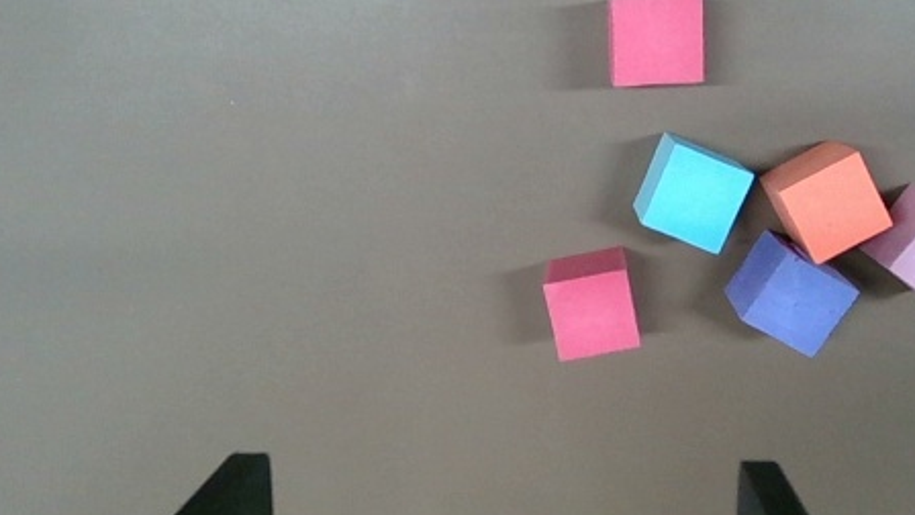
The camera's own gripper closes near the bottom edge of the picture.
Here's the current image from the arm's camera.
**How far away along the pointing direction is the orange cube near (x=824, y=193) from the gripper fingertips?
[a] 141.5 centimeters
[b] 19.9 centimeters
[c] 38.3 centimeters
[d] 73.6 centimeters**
c

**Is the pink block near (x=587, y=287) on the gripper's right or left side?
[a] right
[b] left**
a

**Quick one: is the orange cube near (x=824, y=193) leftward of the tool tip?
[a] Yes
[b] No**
b

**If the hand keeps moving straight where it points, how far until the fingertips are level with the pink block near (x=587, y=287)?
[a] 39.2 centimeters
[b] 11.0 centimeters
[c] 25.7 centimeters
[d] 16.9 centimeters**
a

